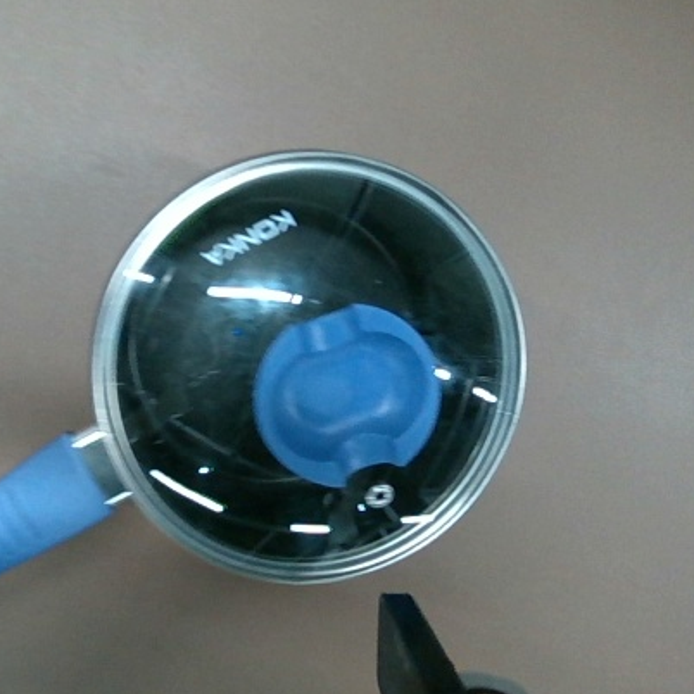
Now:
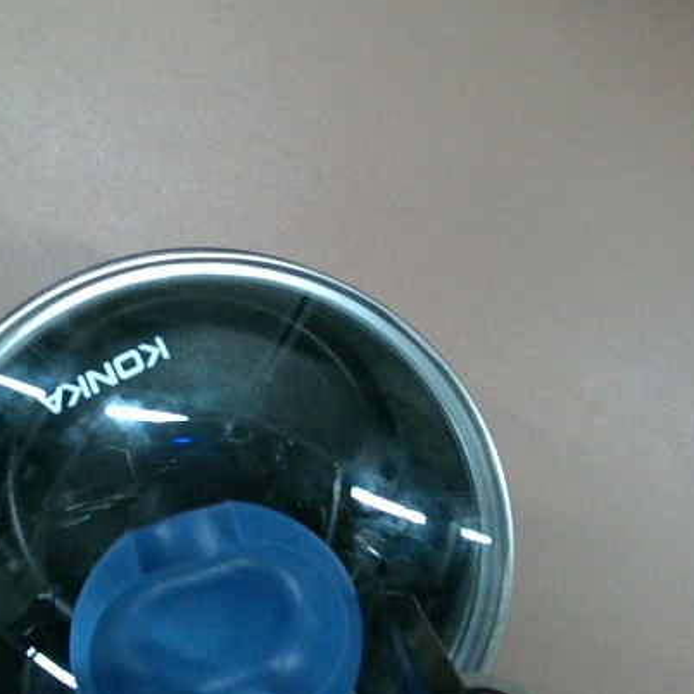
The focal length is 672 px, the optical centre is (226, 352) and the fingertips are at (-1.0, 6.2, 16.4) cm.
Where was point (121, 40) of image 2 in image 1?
out of view
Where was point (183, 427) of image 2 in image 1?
[306, 275]
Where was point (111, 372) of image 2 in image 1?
[254, 235]
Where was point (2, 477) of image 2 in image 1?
[179, 311]
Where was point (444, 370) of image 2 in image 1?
[481, 241]
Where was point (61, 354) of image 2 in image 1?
[214, 225]
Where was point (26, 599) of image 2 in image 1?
[199, 391]
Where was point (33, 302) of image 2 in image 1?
[193, 185]
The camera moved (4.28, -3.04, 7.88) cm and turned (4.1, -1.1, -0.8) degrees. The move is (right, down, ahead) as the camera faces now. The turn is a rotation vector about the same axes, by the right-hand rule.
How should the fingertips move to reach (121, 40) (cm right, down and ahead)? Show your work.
In image 1: out of view, so can't triangulate
Depth ≈ 26.1 cm
Right of the camera = (x - centre x) · depth / focal length = (121 - 226) · 26.1 / 672 = -4.1 cm
Down from the camera = (y - centre y) · depth / focal length = (40 - 352) · 26.1 / 672 = -12.1 cm
Offset = (right, down, depth) - fingertips = (-4.1, -12.1, 26.1) - (-1.0, 6.2, 16.4) = (-3.1, -18.3, 9.7) cm
Between the fingers? no
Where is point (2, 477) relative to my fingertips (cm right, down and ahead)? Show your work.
In image 1: (179, 311)
Lens distortion: small
With the camera's turn undone = (179, 311) rotated by (-4.1, 1.1, 0.8) degrees = (192, 359)
Parallax in x = 192 - 2 = 190 px
Pixels from centre = 192 - 226 = -34 px
Depth = (focal length · move right - pixels from centre · move ahead) / parallax = (672 · 4.28 - (-34) · 7.88) / 190 = (2876.16 - (-267.92)) / 190 = 3144.08 / 190 = 16.5 cm
Right of the camera = (x - centre x) · depth / focal length = (2 - 226) · 16.5 / 672 = -5.5 cm
Down from the camera = (y - centre y) · depth / focal length = (477 - 352) · 16.5 / 672 = 3.1 cm
Offset = (right, down, depth) - fingertips = (-5.5, 3.1, 16.5) - (-1.0, 6.2, 16.4) = (-4.5, -3.1, 0.1) cm
Between the fingers? no
